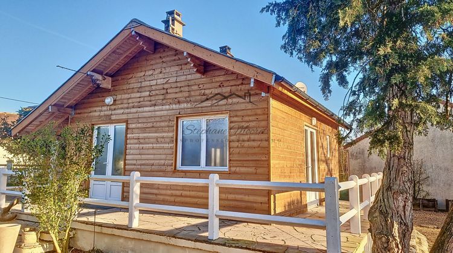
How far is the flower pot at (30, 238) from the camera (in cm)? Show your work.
Edges: (29, 227), (29, 246)
Physical span ~ 32.1 cm
Span in pixels = 246 - 227 = 19 px
Focal length ~ 280 px
Distance = focal length * physical span / span in pixels = 280 * 32.1 / 19 = 473.1 cm
